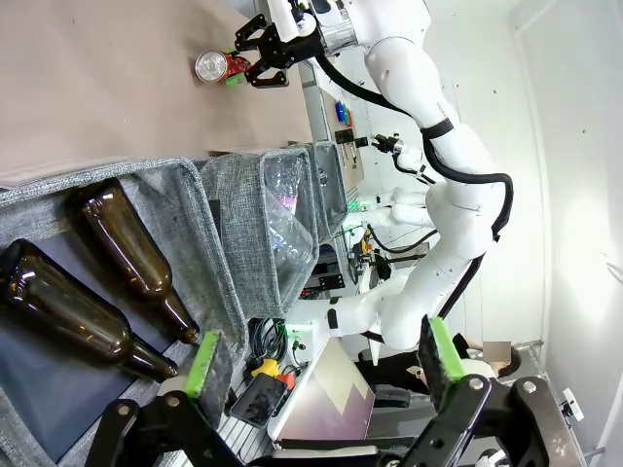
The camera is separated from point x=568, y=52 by 1.803 m.
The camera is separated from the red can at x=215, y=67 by 0.467 m.
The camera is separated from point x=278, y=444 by 0.658 m.
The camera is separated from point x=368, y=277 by 2.426 m.
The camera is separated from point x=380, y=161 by 3.369 m.
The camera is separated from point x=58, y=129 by 0.250 m.
